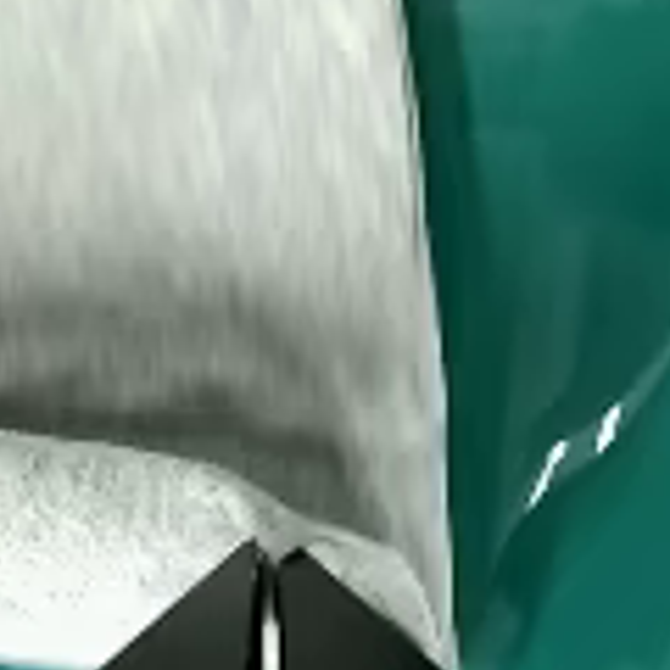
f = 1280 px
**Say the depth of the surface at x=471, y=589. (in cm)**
26.2

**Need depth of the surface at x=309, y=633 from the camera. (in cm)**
13.4

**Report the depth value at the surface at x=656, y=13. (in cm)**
21.9

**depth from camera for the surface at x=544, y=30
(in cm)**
22.3

